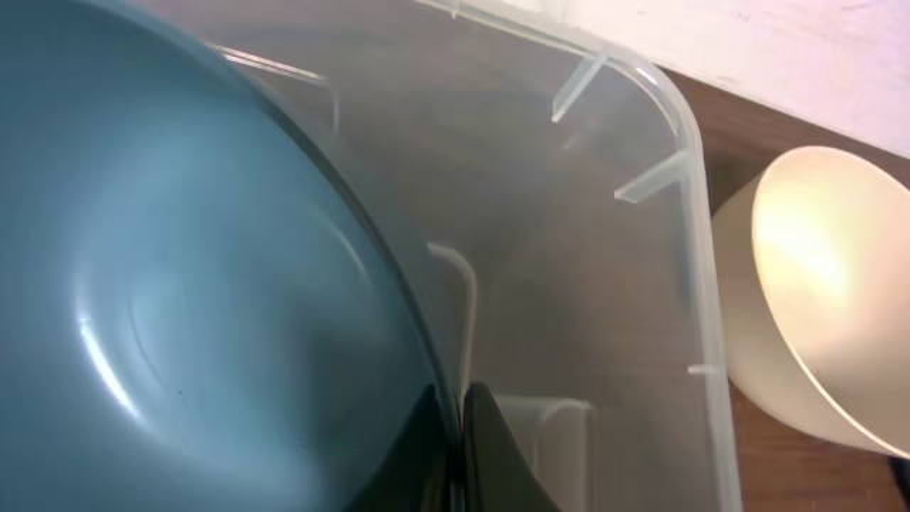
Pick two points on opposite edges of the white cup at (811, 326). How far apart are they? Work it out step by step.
Real span ~ 16.3 cm
Endpoints: (811, 147), (811, 434)
Span in pixels = 434 - 147 = 287 px
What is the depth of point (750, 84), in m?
0.35
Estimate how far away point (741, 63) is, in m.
0.34
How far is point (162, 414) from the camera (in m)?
0.14
